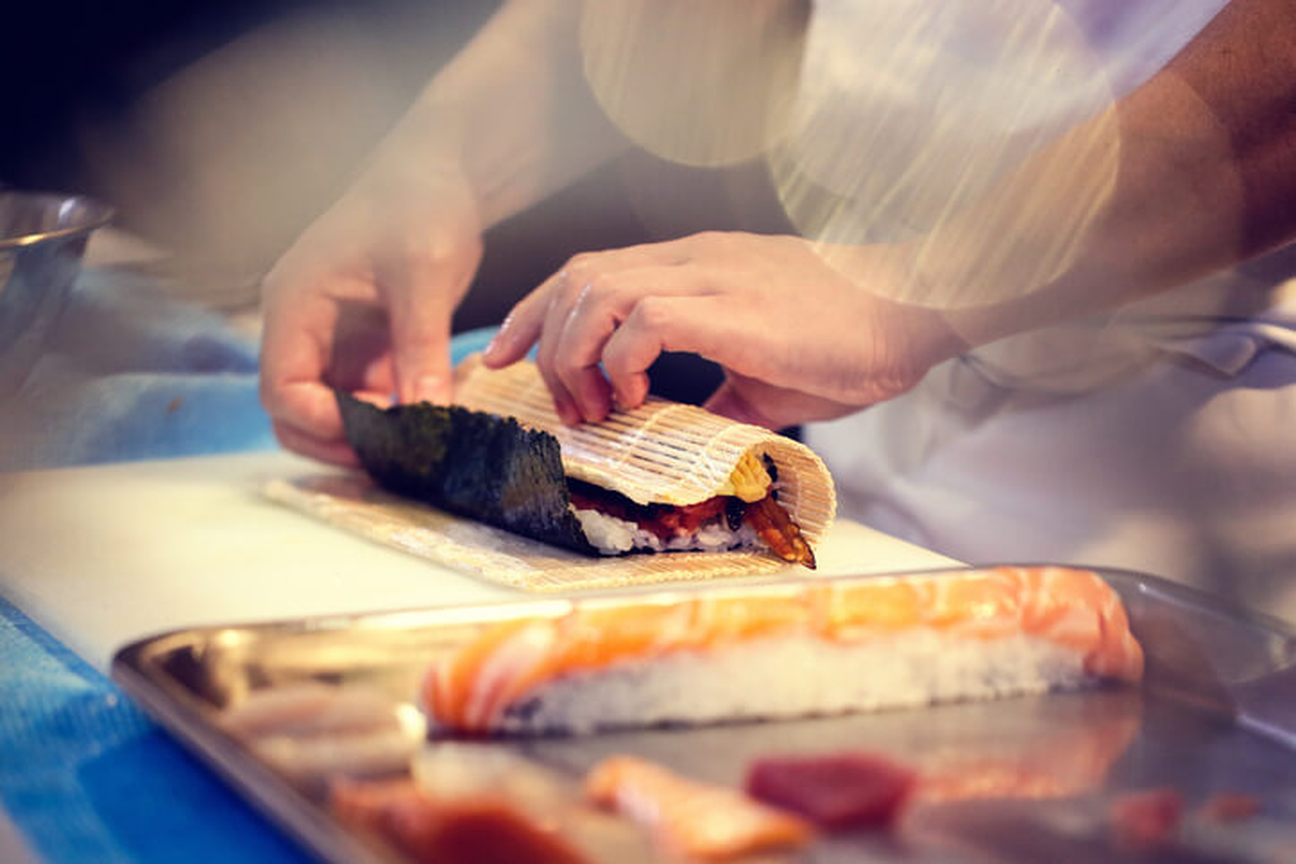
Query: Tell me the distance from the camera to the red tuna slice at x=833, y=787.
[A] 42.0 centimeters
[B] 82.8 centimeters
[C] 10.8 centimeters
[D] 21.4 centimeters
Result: A
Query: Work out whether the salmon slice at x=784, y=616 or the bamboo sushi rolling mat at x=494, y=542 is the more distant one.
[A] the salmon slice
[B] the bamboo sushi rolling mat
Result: B
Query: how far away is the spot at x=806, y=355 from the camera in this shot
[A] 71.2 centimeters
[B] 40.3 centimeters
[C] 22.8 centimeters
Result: A
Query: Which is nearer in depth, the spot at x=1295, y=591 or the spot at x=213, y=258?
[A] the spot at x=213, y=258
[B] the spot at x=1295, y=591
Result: B
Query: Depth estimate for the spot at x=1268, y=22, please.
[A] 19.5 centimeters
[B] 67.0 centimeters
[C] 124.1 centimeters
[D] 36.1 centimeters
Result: B
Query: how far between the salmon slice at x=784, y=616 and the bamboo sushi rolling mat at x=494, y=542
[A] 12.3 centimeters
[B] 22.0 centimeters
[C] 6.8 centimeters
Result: B
